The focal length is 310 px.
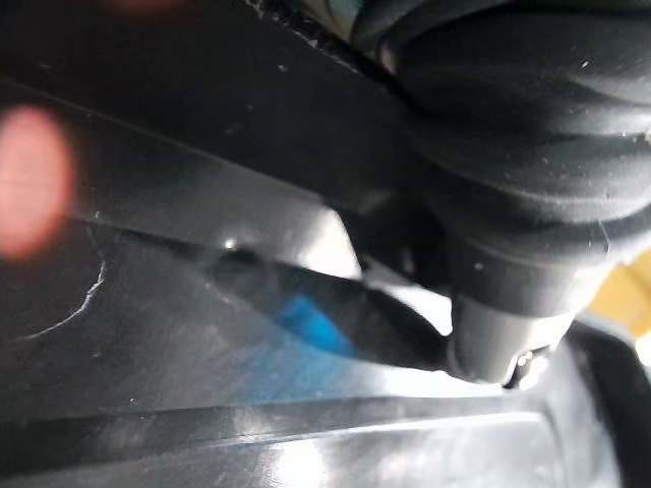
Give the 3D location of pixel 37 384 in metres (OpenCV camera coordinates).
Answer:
(-0.068, 0.030, 0.069)

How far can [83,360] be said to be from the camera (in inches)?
2.77

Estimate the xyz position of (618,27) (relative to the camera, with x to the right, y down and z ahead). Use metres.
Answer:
(0.052, -0.041, 0.054)

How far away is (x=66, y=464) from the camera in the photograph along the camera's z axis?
0.07 metres

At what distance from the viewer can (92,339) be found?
0.229 ft

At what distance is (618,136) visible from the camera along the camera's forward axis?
5.4cm

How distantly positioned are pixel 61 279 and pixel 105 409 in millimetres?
32

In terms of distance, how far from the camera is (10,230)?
7.0 cm

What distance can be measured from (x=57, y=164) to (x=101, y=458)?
0.07m

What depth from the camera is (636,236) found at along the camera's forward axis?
0.06 meters

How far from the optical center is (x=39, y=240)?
7.2 cm

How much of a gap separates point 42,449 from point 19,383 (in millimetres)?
16

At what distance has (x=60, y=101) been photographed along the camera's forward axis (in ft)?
0.26

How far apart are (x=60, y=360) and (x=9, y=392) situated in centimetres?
1.3

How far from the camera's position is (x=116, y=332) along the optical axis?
0.228 feet

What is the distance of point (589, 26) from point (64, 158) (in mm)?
119

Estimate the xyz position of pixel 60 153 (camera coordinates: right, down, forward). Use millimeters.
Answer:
(-69, -26, 77)

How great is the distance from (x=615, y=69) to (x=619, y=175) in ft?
0.06
